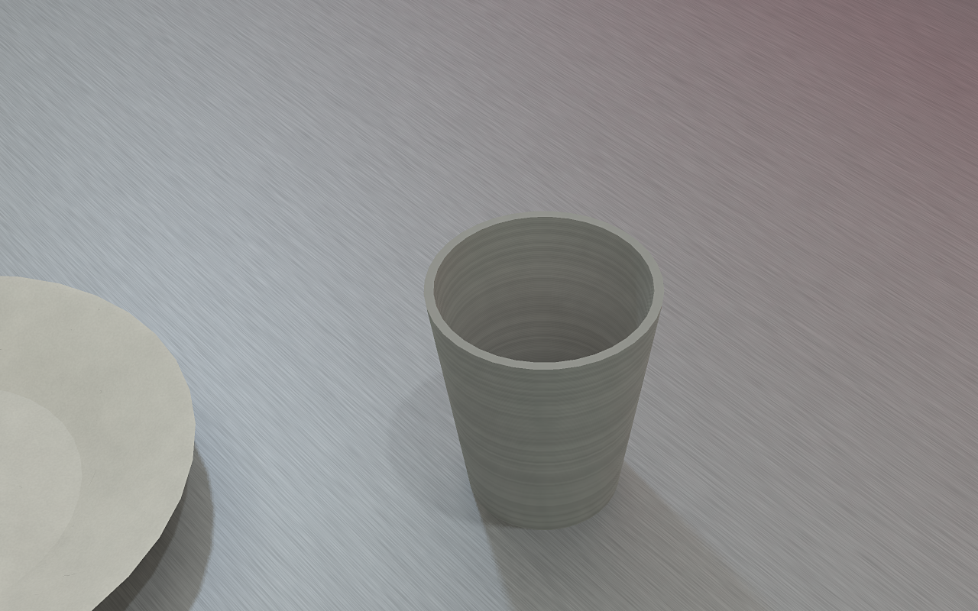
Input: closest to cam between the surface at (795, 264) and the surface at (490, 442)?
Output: The surface at (490, 442).
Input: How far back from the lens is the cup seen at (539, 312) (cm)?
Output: Around 52.0 cm.
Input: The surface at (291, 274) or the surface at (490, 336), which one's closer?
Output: The surface at (490, 336).
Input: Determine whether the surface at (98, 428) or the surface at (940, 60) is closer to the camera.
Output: The surface at (98, 428).
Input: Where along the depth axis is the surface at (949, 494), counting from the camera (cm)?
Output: Around 51.9 cm.
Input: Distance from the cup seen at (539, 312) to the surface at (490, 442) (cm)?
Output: Around 5.7 cm.
